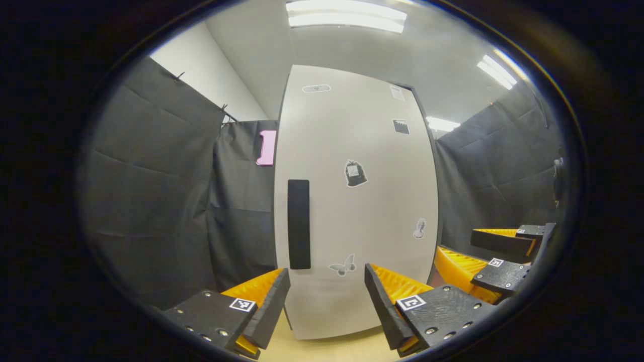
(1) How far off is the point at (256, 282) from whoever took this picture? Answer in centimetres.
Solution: That's 10.2 centimetres.
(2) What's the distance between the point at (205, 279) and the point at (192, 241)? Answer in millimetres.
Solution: 244 millimetres or so.
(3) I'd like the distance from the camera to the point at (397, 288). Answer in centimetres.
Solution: The camera is 8.8 centimetres from the point at (397, 288).
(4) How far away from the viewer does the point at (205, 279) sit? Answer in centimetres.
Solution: Roughly 52.0 centimetres from the viewpoint.
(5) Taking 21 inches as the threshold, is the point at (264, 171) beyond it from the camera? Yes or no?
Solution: yes
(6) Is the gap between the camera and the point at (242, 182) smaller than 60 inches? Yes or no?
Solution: yes
